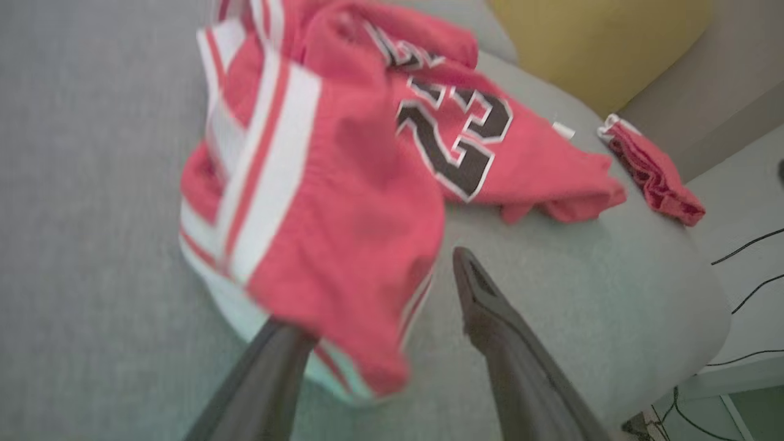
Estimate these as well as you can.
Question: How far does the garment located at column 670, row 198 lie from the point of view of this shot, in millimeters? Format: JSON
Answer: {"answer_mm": 374}

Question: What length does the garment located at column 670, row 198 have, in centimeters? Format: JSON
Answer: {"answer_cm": 19.4}

